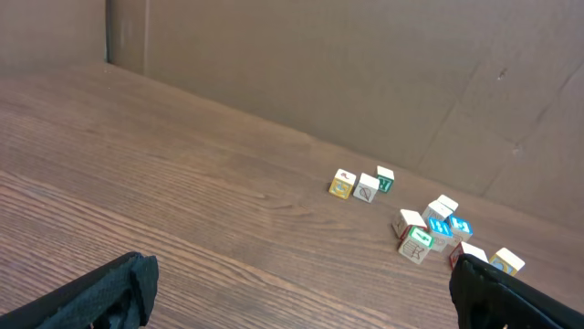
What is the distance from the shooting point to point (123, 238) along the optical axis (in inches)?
11.29

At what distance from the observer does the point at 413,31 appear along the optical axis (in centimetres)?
51.9

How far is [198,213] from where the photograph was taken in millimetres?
344

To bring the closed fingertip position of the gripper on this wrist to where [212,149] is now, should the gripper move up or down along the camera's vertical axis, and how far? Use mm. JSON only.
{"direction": "up", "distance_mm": 59}

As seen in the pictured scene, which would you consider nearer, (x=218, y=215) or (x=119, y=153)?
(x=218, y=215)

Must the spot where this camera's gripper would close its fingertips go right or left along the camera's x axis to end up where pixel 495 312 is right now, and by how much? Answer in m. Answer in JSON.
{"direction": "right", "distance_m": 0.050}

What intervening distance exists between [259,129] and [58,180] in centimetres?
33.5

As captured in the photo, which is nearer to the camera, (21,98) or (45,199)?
(45,199)

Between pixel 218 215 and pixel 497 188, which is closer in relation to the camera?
pixel 218 215

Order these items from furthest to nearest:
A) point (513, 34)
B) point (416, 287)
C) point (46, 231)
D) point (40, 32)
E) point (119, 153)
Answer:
1. point (40, 32)
2. point (513, 34)
3. point (119, 153)
4. point (416, 287)
5. point (46, 231)

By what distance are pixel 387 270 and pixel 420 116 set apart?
13.51 inches

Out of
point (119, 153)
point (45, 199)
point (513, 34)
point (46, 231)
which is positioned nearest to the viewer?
point (46, 231)

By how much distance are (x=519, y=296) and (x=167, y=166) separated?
403mm

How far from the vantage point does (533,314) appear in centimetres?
6.0

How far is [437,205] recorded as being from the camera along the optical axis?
0.463 meters

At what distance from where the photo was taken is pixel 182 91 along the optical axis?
63.7 centimetres

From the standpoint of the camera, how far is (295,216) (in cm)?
39.1

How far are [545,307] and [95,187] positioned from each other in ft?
1.266

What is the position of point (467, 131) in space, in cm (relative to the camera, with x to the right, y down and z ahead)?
(33.7, -6.6, 56.7)

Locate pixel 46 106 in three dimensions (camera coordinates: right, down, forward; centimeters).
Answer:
(-37.2, -8.9, 44.3)

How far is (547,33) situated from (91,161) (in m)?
0.702

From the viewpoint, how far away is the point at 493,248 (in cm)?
45.8

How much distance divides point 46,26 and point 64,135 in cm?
30.9

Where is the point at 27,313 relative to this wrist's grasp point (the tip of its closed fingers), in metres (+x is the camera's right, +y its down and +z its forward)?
(-0.052, -0.004, -0.037)

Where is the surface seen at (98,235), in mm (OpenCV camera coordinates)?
(-187, 67, 282)

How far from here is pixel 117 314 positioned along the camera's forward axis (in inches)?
3.13

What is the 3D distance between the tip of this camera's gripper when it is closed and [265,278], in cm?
21.7
